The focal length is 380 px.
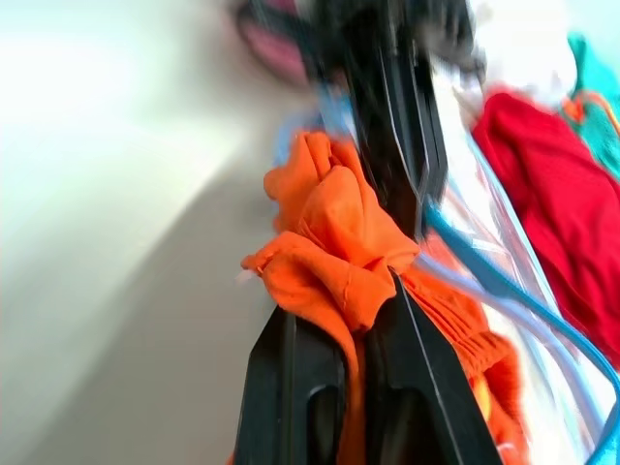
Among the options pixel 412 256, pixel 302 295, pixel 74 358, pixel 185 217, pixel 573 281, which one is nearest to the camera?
pixel 302 295

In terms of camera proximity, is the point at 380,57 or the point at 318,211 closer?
the point at 318,211

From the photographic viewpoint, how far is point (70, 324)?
0.448ft

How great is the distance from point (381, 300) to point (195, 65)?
0.744ft

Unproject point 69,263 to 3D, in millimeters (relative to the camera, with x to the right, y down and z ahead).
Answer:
(-91, 12, 147)

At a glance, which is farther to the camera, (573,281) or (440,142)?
(573,281)

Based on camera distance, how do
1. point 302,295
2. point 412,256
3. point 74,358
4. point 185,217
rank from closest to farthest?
point 302,295 → point 412,256 → point 74,358 → point 185,217

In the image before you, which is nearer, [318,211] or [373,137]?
[318,211]

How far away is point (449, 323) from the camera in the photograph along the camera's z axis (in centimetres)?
9.9

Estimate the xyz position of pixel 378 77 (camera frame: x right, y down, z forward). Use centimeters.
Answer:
(2.3, -4.8, 11.9)

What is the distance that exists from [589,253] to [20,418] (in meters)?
0.36

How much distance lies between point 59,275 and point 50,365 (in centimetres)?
3.3

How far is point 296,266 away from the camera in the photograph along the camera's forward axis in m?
0.07

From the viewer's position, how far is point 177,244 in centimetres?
17.5

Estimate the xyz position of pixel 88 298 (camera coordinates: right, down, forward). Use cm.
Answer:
(-8.2, 2.5, 14.4)

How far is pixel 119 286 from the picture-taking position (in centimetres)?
15.2

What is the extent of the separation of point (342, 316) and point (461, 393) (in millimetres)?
22

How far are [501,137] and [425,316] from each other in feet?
1.20

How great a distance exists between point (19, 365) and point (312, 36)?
0.15 metres

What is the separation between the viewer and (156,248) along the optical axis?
0.17 meters

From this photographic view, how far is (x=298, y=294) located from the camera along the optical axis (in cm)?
6.7

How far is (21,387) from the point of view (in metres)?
0.12

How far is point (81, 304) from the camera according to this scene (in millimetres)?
141
